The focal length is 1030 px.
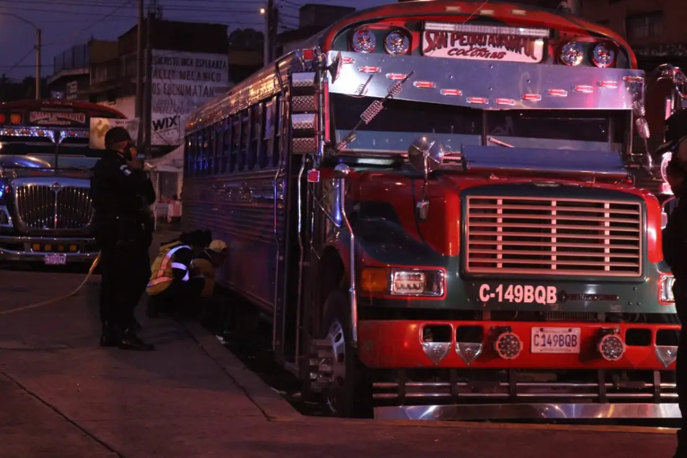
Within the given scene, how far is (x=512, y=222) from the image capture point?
20.9 feet

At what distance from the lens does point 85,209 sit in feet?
53.4

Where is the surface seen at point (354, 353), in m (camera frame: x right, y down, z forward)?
(0.07, 0.77, 6.42)

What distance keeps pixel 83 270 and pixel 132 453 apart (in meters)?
12.1

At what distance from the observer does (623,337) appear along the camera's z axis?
21.2 feet

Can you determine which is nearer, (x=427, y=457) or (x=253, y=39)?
(x=427, y=457)

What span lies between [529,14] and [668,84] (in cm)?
118

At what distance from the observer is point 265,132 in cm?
916

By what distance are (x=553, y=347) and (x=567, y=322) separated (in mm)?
234

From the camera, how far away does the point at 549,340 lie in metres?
6.38

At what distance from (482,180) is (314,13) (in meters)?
46.4

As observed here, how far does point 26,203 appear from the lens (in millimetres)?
16047

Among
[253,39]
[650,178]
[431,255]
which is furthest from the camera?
[253,39]

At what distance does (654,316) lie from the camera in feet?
22.2

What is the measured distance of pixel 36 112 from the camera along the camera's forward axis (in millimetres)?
17812

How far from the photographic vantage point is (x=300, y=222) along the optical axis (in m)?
7.41

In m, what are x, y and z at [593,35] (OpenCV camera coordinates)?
(1.94, -1.50, 7.98)

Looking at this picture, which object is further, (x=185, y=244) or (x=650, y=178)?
(x=185, y=244)

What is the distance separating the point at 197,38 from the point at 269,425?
4724 cm

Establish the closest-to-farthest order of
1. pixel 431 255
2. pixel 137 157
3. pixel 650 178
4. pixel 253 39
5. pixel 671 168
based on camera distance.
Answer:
pixel 671 168 < pixel 431 255 < pixel 650 178 < pixel 137 157 < pixel 253 39

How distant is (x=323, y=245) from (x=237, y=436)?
163 cm

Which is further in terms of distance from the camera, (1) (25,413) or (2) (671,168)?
(1) (25,413)

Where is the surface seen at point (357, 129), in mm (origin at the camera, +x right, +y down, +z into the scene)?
(100, -706, 7340)
